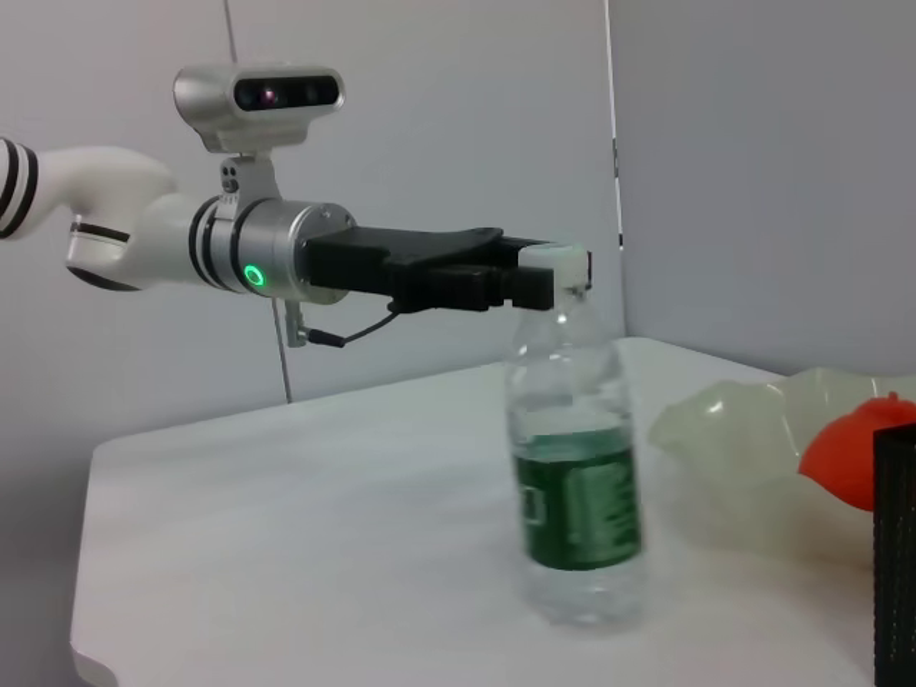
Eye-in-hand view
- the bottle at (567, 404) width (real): 6.2 cm
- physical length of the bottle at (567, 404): 18.6 cm
